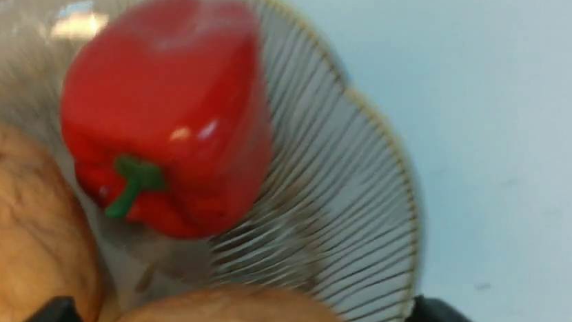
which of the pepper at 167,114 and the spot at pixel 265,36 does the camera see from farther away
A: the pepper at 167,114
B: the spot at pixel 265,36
B
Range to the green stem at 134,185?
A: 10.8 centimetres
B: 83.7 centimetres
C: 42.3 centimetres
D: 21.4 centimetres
D
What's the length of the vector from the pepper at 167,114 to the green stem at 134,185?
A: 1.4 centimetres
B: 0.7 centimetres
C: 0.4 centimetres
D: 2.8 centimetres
D
